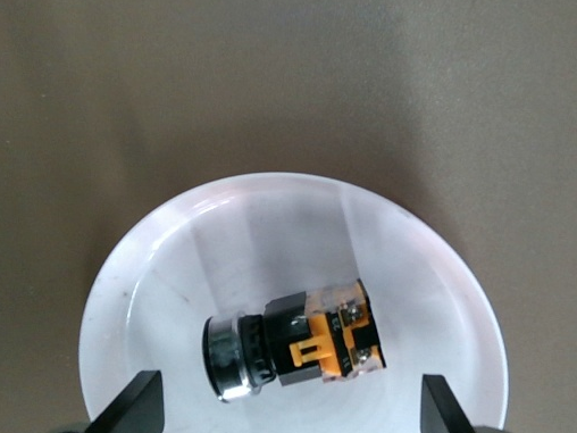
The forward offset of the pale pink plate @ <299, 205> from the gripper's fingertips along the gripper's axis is 1.1 inches.
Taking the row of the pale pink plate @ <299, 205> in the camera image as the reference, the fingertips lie below it.
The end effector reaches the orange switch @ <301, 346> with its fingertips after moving 0.1 inches right, 0.6 inches up and 0.0 inches back.
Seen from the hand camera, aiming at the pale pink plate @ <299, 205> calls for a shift up.
